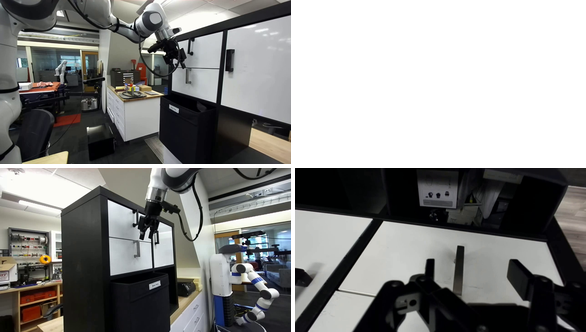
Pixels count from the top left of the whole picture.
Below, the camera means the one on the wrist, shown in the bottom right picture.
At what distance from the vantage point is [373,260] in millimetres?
279

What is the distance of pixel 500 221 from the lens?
2.064ft

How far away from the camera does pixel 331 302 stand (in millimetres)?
226

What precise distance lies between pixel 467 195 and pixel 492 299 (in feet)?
1.27

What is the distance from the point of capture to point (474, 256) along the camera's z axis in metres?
0.30

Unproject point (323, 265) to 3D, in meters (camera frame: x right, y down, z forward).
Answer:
(-0.188, 0.024, 0.265)

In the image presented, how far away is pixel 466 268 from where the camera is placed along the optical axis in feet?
0.92

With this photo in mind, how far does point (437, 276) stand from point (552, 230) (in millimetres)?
259

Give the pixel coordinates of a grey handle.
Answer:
[458,270]

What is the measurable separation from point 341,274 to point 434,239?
16.4 cm

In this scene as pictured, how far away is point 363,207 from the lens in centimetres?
78.7

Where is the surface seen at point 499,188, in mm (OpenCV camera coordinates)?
(161, -174, 467)

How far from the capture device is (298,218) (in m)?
0.34

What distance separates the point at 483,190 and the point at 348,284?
456 mm

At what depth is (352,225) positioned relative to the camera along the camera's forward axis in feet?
1.10

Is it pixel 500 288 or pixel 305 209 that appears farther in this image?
pixel 305 209

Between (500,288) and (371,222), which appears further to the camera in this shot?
(371,222)
